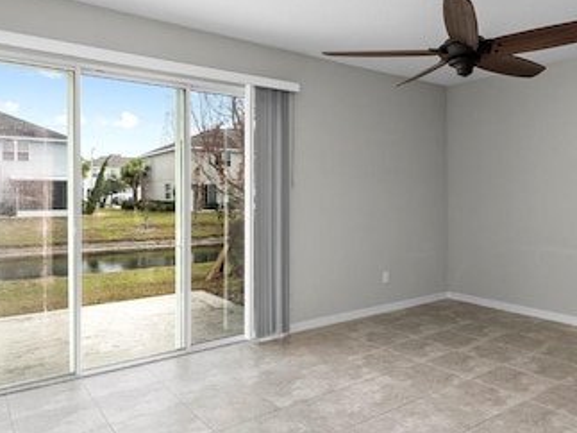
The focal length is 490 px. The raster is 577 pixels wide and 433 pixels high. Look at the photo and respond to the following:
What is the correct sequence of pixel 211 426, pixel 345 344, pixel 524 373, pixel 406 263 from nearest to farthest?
pixel 211 426, pixel 524 373, pixel 345 344, pixel 406 263

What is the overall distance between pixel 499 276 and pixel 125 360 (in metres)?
3.93

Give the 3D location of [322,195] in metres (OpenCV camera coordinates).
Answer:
(0.37, -0.22, 4.90)

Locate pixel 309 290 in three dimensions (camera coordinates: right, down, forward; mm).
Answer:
(241, 722, 4862)

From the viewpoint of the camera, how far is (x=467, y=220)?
18.7ft

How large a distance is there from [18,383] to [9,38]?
7.54 ft

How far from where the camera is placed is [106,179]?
3.83m

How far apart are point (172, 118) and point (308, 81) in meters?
1.42

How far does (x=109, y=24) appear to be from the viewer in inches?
145

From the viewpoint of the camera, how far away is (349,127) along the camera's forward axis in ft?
16.6

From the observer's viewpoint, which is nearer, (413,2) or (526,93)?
(413,2)

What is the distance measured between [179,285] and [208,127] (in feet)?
4.47

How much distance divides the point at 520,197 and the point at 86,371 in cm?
443

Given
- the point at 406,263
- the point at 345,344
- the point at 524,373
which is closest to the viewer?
the point at 524,373

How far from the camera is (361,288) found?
17.2ft

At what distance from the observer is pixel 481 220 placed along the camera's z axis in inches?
218

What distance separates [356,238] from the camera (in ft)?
17.0

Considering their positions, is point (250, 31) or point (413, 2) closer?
point (413, 2)

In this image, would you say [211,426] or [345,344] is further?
[345,344]

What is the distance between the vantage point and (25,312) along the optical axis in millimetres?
3645

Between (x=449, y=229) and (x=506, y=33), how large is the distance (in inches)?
108

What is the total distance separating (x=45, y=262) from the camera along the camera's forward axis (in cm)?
366

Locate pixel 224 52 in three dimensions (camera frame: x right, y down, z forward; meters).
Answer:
(-0.54, -1.44, 4.24)
